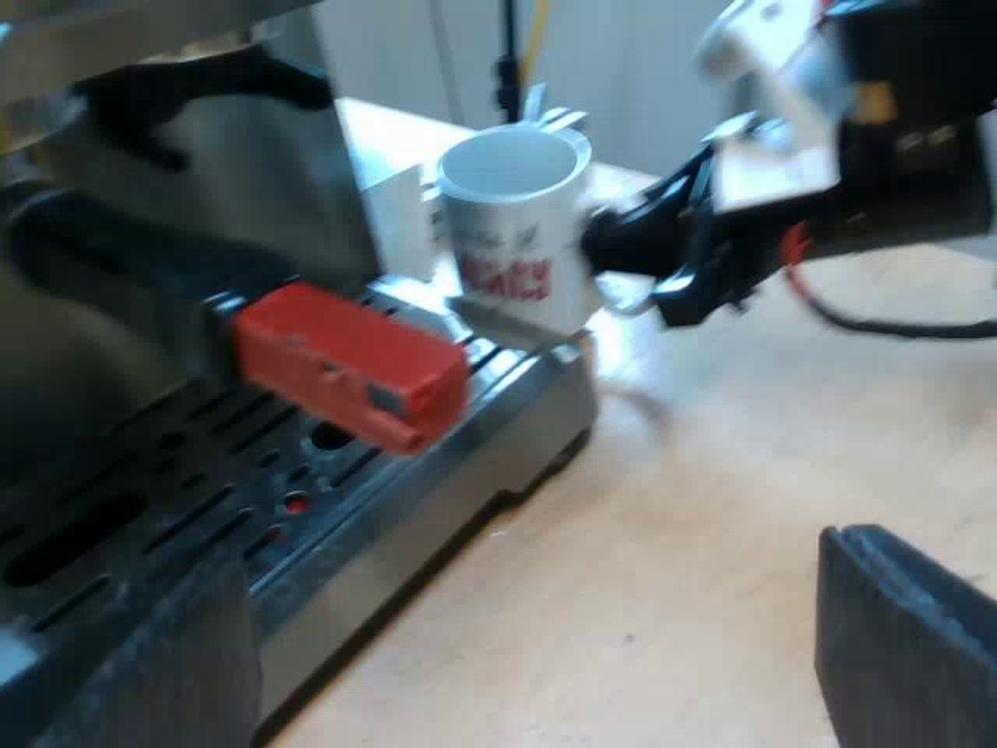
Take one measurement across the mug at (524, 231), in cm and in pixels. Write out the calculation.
Real size ≈ 7.3 cm
Edges: (444, 234), (581, 230)
Apparent size = √((581 - 444)² + (234 - 230)²) = 137 px
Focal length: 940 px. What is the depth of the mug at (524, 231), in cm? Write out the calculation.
Depth = focal length × real size / apparent size = 940 × 7.3 / 137 = 50.1 cm
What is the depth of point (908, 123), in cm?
36.7
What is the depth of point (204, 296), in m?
0.192
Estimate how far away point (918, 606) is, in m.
0.093
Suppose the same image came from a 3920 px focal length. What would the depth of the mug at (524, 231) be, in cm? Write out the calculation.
Depth = focal length × real size / apparent size = 3920 × 7.3 / 137 = 208.9 cm
